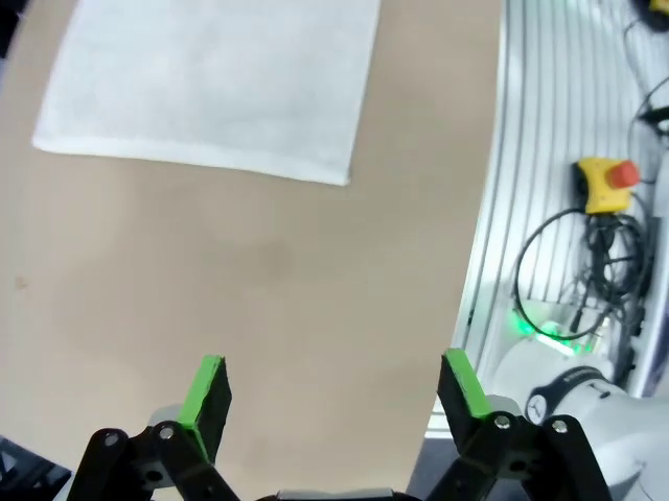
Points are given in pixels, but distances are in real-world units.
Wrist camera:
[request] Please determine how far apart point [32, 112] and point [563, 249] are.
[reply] 0.749 m
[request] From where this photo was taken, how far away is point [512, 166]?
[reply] 0.491 m
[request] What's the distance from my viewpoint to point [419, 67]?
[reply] 0.336 m
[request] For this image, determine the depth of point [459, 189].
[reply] 0.352 m
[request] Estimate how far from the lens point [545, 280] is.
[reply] 0.510 m
